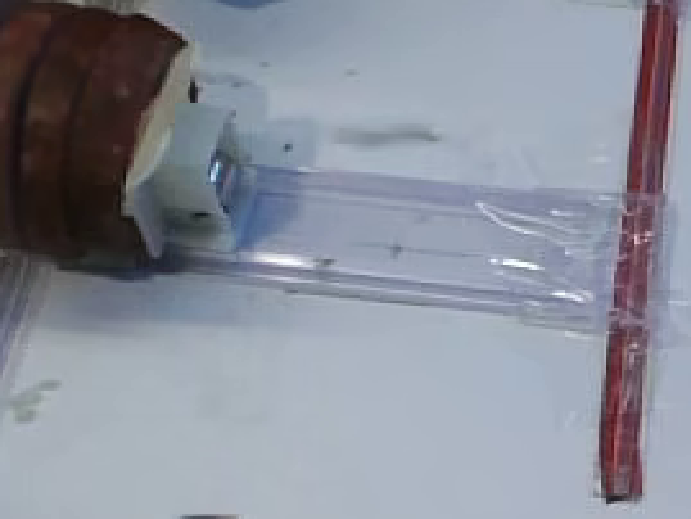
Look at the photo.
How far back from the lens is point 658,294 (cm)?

Approx. 33cm.

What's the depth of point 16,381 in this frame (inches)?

Approx. 13in.

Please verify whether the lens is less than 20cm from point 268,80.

No.

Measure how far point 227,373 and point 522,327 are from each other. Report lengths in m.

Approx. 0.08m.

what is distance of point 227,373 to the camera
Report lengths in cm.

Approx. 34cm.

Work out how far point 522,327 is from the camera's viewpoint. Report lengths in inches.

Approx. 13in.

